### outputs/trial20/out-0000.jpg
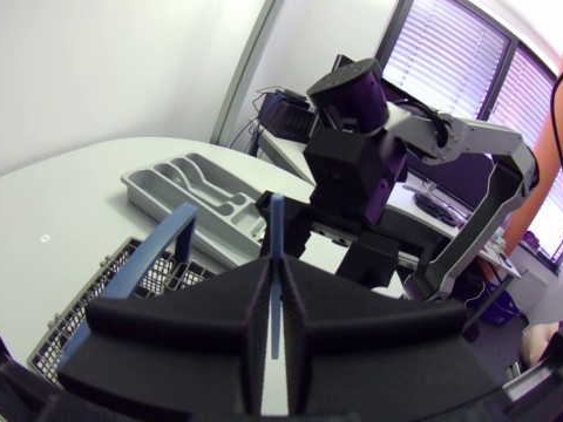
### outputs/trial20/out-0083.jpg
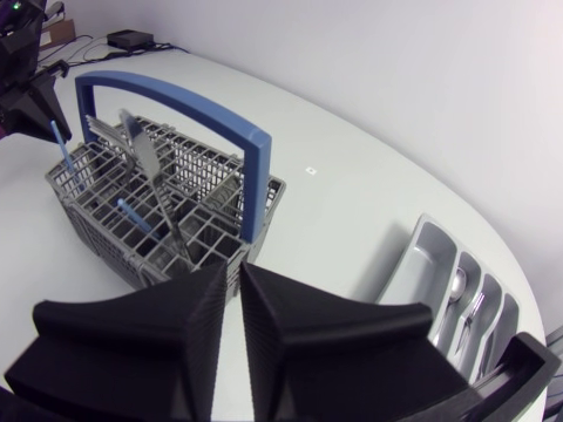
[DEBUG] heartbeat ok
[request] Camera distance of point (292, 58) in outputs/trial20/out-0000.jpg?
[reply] about 196.4cm
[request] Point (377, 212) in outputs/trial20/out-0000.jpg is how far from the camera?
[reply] about 21.0cm
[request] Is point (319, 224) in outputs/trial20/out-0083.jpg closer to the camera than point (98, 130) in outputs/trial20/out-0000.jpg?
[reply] yes
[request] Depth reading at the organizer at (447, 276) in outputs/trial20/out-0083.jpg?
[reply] about 33.0cm
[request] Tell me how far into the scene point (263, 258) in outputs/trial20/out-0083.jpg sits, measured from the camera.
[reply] about 34.1cm
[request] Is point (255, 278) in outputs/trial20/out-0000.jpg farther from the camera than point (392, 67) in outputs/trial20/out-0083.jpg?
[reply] no
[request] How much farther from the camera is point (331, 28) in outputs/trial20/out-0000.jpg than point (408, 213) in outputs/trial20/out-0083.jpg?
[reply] 133.5cm
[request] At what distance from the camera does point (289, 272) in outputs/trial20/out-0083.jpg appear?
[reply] about 33.7cm
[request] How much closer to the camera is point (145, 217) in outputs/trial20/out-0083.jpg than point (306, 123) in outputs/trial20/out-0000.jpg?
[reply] 125.7cm
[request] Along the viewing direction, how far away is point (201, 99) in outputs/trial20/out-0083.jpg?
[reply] about 15.4cm
